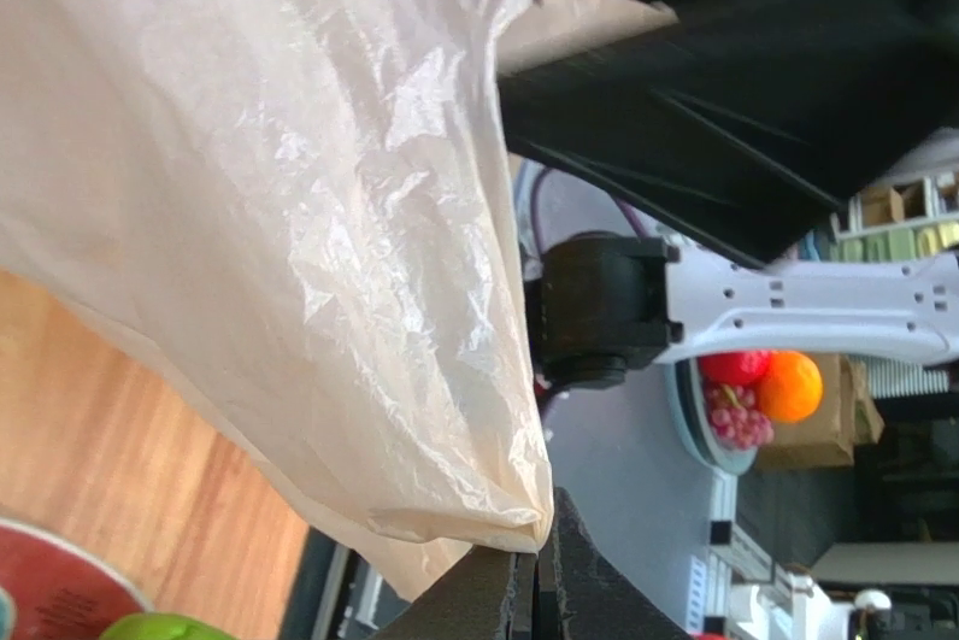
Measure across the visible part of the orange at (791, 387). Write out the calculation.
Real span ≈ 6.7 cm
Opposite edges: (765, 374), (819, 403)
Apparent span = √((819 − 765)² + (403 − 374)²) = 61 px
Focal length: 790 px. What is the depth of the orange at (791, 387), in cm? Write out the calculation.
Depth = focal length × real span / apparent span = 790 × 6.7 / 61 = 86.8 cm
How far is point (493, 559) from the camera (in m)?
0.107
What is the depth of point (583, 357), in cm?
45.1
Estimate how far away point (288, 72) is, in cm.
9.4
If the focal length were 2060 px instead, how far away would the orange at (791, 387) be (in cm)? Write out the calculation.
Depth = focal length × real span / apparent span = 2060 × 6.7 / 61 = 226.3 cm
